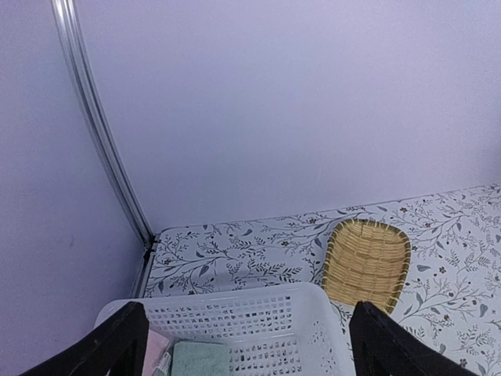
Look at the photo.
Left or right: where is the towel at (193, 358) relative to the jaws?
Left
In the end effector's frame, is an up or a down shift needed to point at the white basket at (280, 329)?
Down
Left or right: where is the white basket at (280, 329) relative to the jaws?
Right
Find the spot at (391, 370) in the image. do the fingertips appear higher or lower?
Higher
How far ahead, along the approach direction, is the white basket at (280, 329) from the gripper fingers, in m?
0.183 m
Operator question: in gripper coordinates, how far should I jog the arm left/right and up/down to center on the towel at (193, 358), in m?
0.078 m left and 0.275 m down
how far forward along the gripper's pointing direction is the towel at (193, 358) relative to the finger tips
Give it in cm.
12.0 cm
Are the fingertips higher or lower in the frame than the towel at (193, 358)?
Higher
